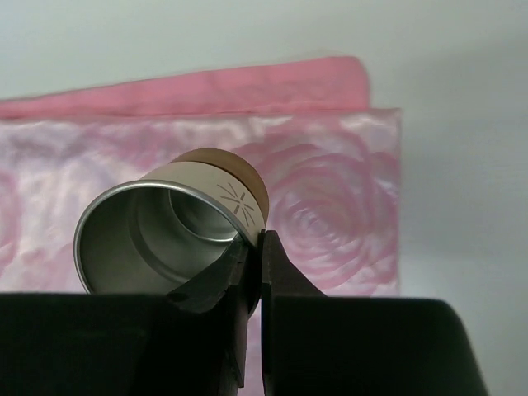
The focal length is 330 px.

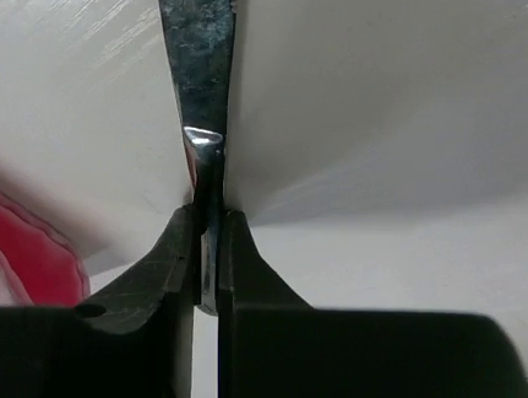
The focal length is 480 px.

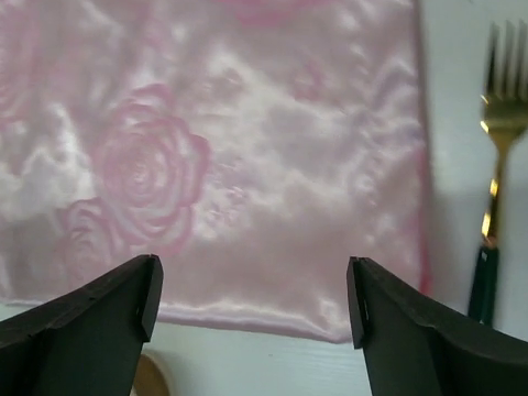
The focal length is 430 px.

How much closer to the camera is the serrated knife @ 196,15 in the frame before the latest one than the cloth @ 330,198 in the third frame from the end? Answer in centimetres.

16

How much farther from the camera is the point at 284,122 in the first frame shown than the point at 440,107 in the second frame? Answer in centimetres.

14

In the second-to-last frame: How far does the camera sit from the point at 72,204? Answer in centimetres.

15

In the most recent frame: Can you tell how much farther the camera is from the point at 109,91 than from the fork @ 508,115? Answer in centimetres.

15

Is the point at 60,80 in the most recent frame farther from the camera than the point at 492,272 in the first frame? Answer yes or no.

yes

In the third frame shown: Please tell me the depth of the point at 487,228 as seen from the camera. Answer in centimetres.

23

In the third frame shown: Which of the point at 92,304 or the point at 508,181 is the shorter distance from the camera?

point at 92,304

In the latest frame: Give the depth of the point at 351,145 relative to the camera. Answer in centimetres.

26

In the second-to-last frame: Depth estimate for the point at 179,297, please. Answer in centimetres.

8

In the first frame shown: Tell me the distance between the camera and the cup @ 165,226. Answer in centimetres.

18

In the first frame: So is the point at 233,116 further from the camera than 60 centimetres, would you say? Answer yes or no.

no

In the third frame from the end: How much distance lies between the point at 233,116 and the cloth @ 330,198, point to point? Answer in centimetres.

10

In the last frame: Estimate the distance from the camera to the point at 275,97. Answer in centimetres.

28

